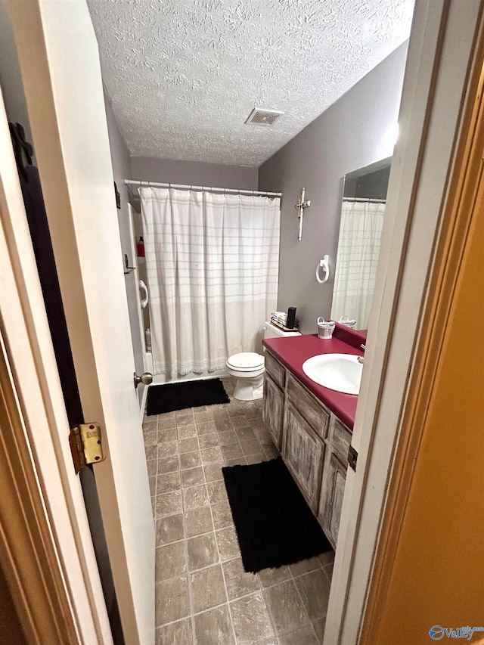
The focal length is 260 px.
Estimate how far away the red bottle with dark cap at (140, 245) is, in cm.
281.4
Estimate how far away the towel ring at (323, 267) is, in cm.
205.3
